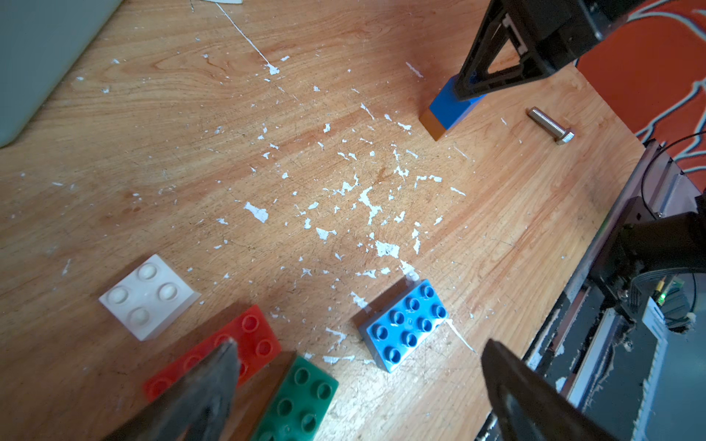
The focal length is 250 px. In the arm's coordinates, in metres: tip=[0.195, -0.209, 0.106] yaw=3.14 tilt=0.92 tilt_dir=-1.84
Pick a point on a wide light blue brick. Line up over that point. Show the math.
Wide light blue brick: at (400, 326)
Going straight down, the gripper lands at: (315, 340)
Offset right in the picture ≈ 0.058 m
Offset up in the picture ≈ 0.009 m
Picture right, in the arm's axes = (cos(yaw), sin(yaw)) = (cos(3.14), sin(3.14)) = (-1.000, 0.002)
Picture up, in the arm's axes = (-sin(yaw), cos(yaw)) = (-0.002, -1.000)
Move = offset right × picture right + offset up × picture up = 0.058 × (-1.000, 0.002) + 0.009 × (-0.002, -1.000) = (-0.058, -0.009) m
Goal = tip + move = (0.195, -0.209) + (-0.058, -0.009) = (0.137, -0.218) m
Length of the move = √((-0.058)² + (-0.009)²) = 0.059 m
Already lined up (within 0.02 m)? 0.059 ≥ 0.02, so no
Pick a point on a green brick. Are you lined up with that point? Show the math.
Green brick: at (298, 408)
Going straight down, the gripper lands at: (315, 340)
Offset right in the picture ≈ -0.011 m
Offset up in the picture ≈ -0.032 m
Picture right, in the arm's axes = (cos(yaw), sin(yaw)) = (cos(3.14), sin(3.14)) = (-1.000, 0.002)
Picture up, in the arm's axes = (-sin(yaw), cos(yaw)) = (-0.002, -1.000)
Move = offset right × picture right + offset up × picture up = -0.011 × (-1.000, 0.002) + (-0.032) × (-0.002, -1.000) = (0.011, 0.032) m
Goal = tip + move = (0.195, -0.209) + (0.011, 0.032) = (0.206, -0.177) m
Length of the move = √(0.011² + 0.032²) = 0.034 m
Lined up (within 0.02 m)? 0.034 ≥ 0.02, so no
